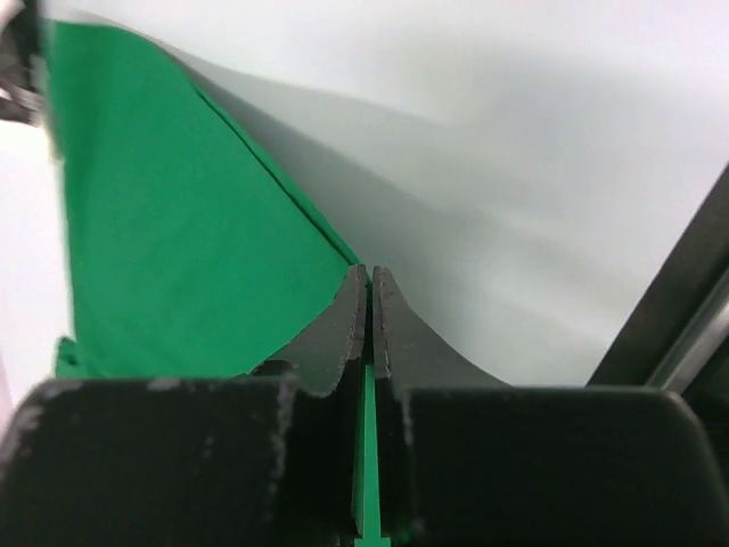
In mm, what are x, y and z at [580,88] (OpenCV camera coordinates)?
(103, -92, 216)

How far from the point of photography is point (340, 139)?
0.898 ft

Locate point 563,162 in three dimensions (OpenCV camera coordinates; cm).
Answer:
(10.0, -5.9, 22.8)

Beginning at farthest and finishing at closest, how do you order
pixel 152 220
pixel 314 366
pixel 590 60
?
pixel 152 220, pixel 590 60, pixel 314 366

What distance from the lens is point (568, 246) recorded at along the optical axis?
0.239 metres

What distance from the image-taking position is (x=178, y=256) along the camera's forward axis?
352mm

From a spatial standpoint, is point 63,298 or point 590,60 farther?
point 63,298

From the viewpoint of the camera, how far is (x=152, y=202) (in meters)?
0.342

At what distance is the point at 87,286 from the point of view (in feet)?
1.311

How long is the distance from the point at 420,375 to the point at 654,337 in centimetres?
21.5

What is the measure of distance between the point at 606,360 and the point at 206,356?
0.292 m

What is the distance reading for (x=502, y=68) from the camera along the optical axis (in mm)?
227

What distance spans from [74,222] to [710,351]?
0.459 meters

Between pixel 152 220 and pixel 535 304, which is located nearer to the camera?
pixel 535 304

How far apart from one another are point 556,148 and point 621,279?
77 mm

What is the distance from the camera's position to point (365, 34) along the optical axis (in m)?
0.249

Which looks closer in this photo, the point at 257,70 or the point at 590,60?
the point at 590,60

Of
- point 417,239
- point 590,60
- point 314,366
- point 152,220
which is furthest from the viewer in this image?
point 152,220

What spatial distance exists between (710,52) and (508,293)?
0.144 metres

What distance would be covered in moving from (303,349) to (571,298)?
0.200 m

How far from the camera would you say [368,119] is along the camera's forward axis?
0.262m

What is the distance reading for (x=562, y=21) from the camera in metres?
0.211

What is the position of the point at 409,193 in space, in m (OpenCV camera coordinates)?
(0.024, -0.050, 0.266)
